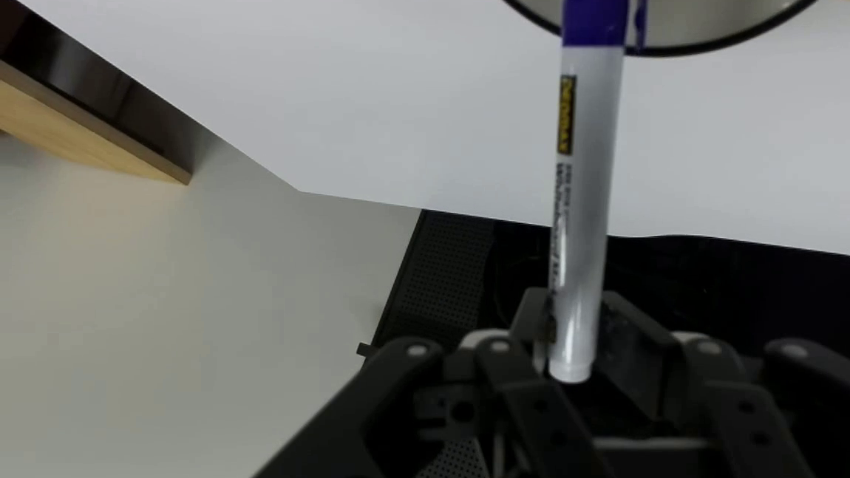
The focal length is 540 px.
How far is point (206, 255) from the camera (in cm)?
125.5
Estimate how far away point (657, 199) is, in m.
0.441
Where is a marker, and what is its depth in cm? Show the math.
Location: (585, 189)
Opposite edges: (555, 184), (610, 187)
Size in the image = √((610 - 555)² + (187 - 184)²) = 55 px
Actual size ≈ 1.5 cm
Depth = focal length · actual size / size in the image = 540 · 1.5 / 55 = 14.7 cm
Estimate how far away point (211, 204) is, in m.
1.300
